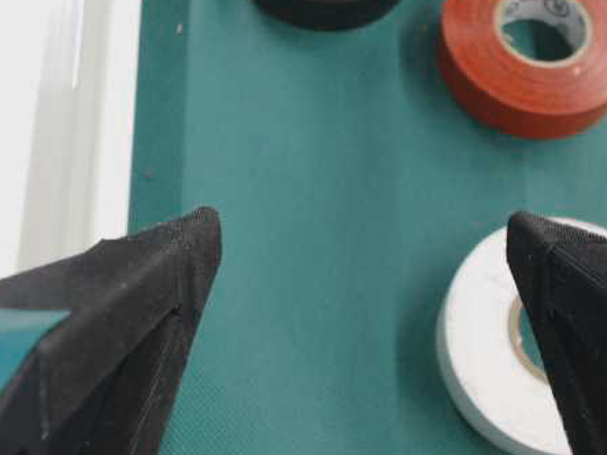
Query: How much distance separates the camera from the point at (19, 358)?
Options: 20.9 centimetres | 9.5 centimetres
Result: 9.5 centimetres
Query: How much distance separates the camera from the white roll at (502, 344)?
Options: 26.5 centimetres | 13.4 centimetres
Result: 26.5 centimetres
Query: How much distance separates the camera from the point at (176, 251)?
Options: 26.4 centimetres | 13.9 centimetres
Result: 13.9 centimetres
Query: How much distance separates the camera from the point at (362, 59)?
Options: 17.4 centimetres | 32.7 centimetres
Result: 32.7 centimetres
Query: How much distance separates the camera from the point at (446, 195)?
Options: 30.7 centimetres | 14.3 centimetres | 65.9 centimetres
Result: 30.7 centimetres
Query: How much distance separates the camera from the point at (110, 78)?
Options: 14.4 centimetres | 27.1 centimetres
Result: 27.1 centimetres
